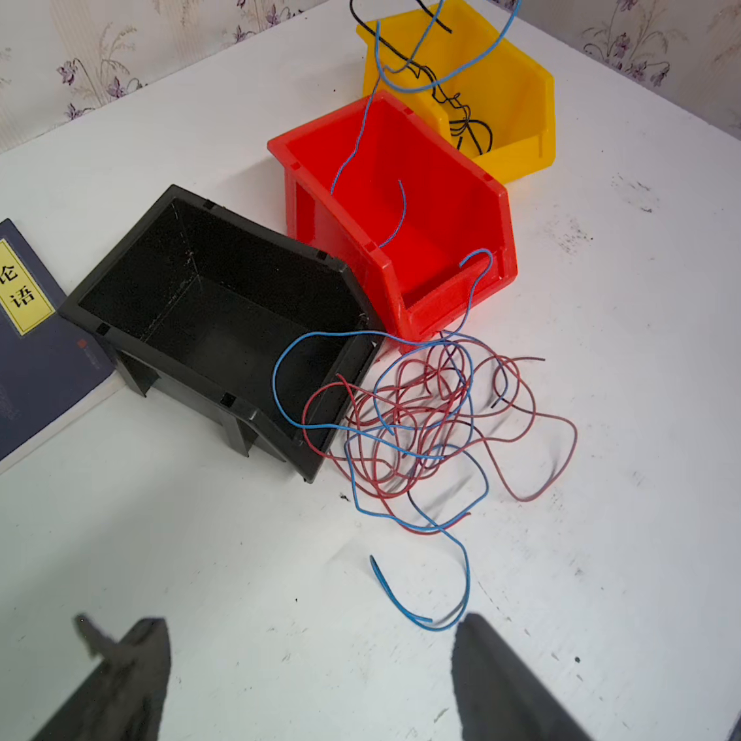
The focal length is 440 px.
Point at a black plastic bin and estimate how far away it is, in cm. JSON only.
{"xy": [205, 292], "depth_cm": 36.4}
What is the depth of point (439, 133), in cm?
35.8
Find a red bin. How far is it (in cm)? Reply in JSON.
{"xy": [414, 279], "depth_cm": 38.0}
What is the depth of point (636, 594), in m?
0.279
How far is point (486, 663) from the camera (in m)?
0.079
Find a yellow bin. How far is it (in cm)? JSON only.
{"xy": [506, 91], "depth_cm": 41.8}
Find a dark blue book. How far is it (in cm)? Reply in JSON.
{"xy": [0, 371], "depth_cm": 32.2}
